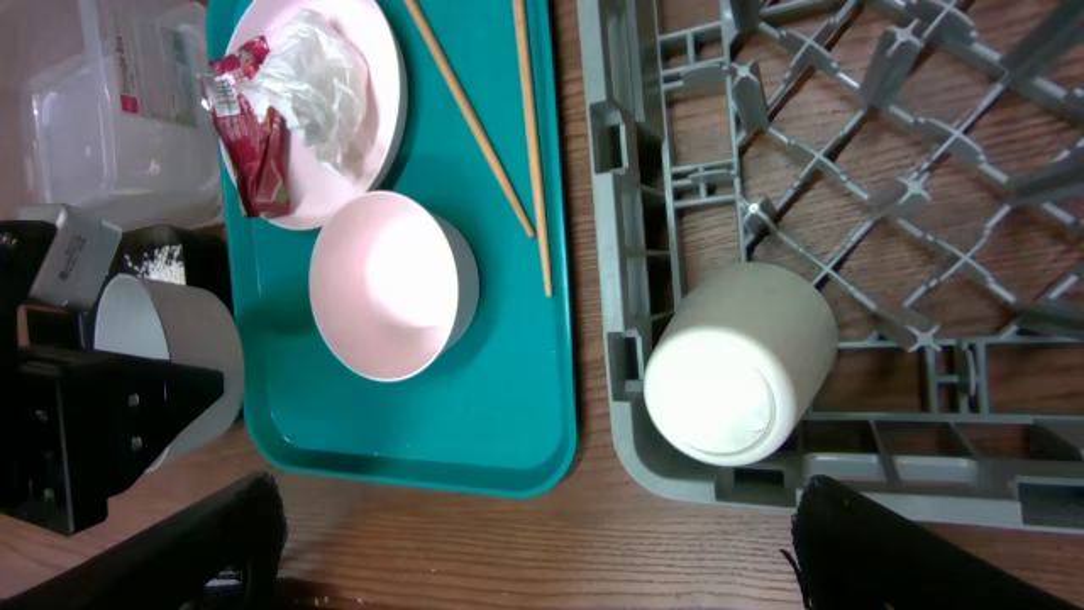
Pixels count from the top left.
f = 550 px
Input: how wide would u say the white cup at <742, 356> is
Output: 2.3 in
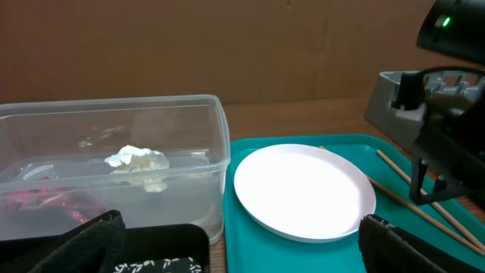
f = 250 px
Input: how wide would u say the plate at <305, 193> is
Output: 7.1 in
